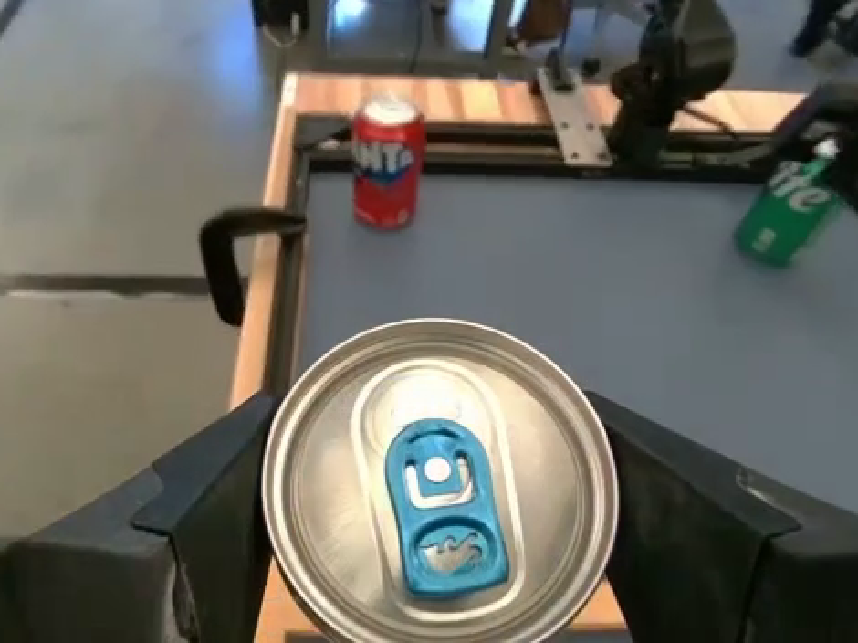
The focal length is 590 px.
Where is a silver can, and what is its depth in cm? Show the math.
Location: (439, 472)
Opposite edges: (263, 481), (616, 481)
Apparent size = 616 - 263 = 353 px
Real size ≈ 5.2 cm
Depth = focal length × real size / apparent size = 590 × 5.2 / 353 = 8.7 cm
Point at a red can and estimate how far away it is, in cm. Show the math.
Location: (387, 121)
Opposite edges: (388, 95), (388, 227)
Apparent size = 227 - 95 = 132 px
Real size ≈ 12.4 cm
Depth = focal length × real size / apparent size = 590 × 12.4 / 132 = 55.4 cm
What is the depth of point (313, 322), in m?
0.529
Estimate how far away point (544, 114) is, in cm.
73.5
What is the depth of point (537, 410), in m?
0.091
